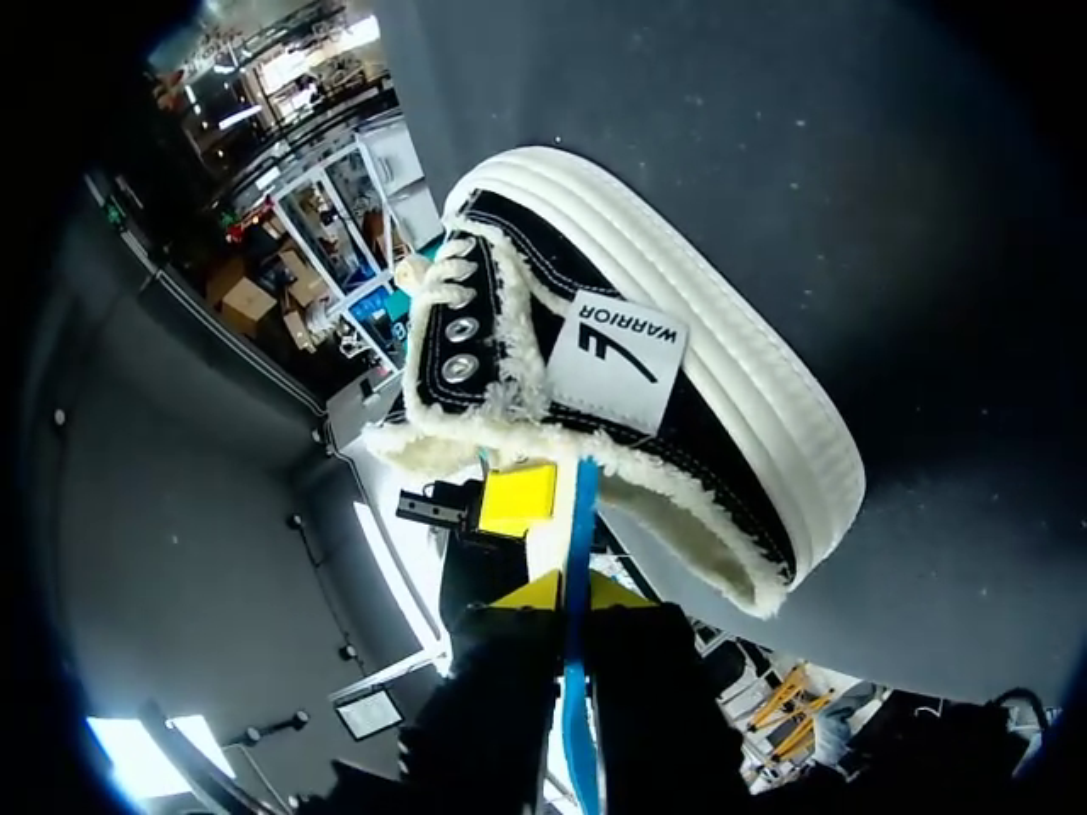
The shoe near (744, 476) has a depth from the camera of 9 centimeters.
The white label near (613, 365) is roughly 3 centimeters across.
The camera sees the white label near (613, 365) at a depth of 10 centimeters.
